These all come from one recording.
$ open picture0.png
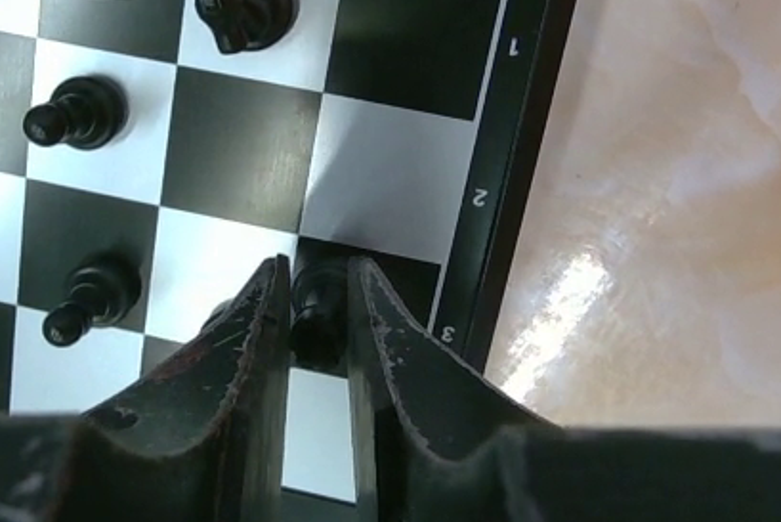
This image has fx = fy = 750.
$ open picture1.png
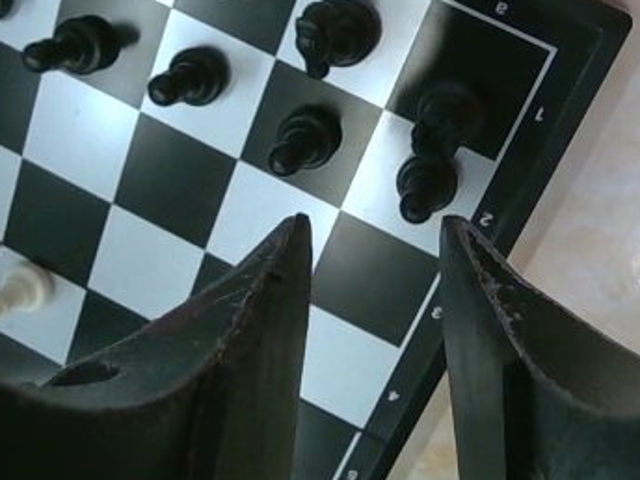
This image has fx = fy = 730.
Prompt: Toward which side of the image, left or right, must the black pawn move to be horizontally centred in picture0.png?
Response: Right.

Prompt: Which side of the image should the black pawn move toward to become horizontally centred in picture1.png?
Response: Left.

